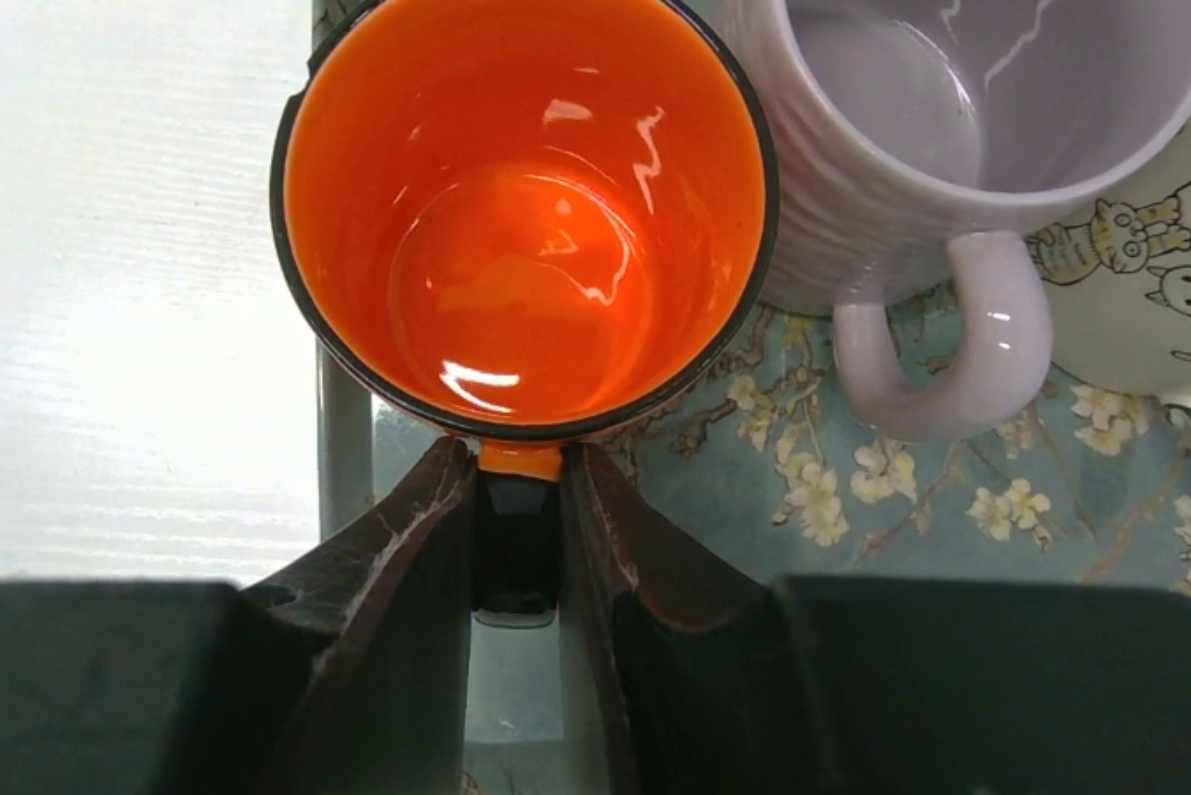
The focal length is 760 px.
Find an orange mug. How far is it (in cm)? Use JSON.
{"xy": [527, 191], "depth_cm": 16.0}
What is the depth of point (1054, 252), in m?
0.201
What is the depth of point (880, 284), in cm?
18.7
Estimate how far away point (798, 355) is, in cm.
22.3
